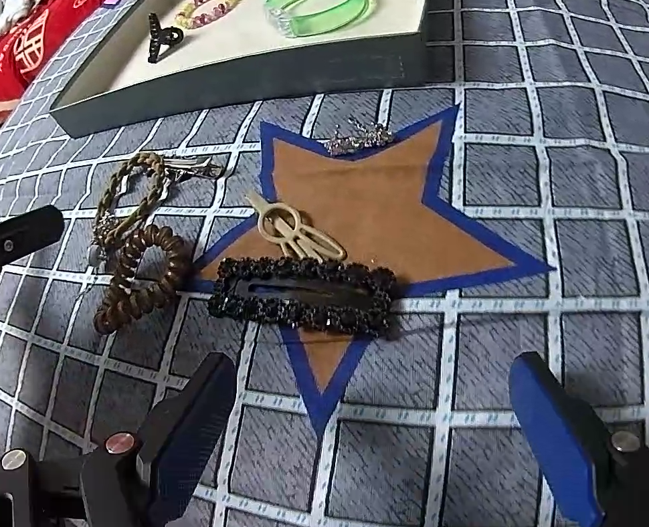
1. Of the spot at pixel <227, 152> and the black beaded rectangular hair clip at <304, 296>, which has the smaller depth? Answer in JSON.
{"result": "black beaded rectangular hair clip at <304, 296>"}
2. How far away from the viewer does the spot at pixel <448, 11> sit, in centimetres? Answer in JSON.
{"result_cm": 23.3}
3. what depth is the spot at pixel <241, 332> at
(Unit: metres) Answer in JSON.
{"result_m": 0.167}
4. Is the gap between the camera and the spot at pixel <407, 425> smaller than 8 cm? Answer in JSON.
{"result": false}
